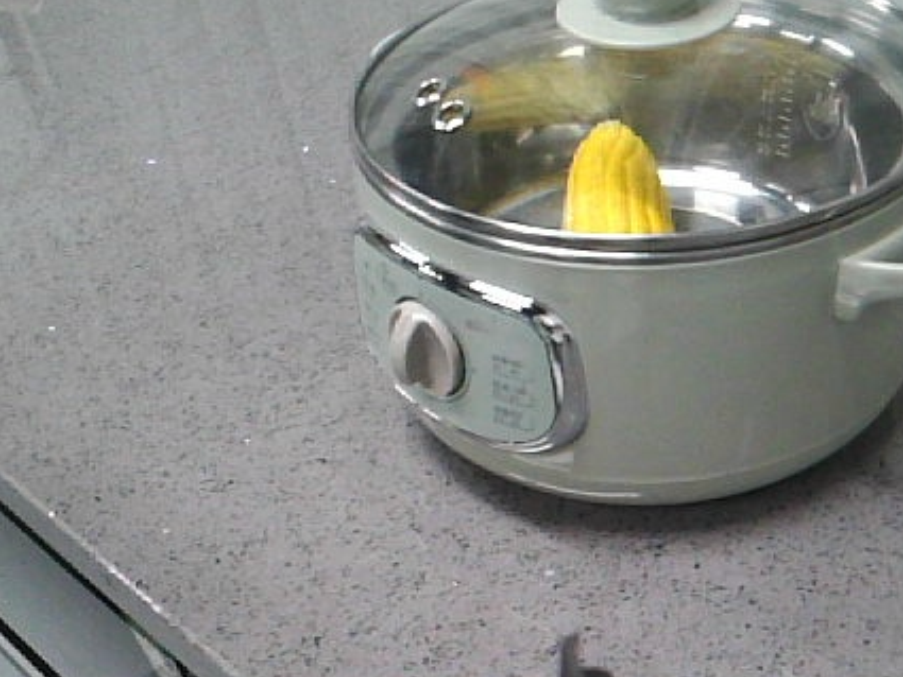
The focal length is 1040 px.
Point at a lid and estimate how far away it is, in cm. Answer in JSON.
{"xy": [787, 105], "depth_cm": 47.9}
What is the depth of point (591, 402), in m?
0.377
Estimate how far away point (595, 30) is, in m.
0.386
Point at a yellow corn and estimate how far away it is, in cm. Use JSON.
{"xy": [617, 198], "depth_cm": 45.0}
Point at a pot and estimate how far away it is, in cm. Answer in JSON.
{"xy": [697, 357], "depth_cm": 36.2}
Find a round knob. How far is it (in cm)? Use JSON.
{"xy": [423, 349], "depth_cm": 39.4}
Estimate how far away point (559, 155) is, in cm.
51.2
